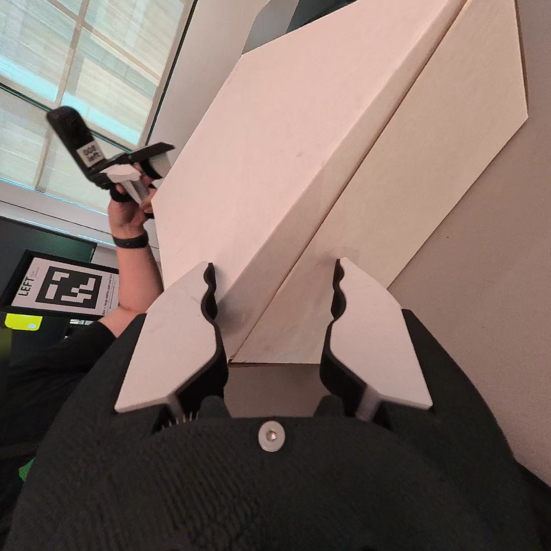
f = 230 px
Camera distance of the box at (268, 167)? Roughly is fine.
14 cm.

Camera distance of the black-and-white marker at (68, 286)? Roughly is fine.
79 cm.

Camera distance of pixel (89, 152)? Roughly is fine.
39 cm.

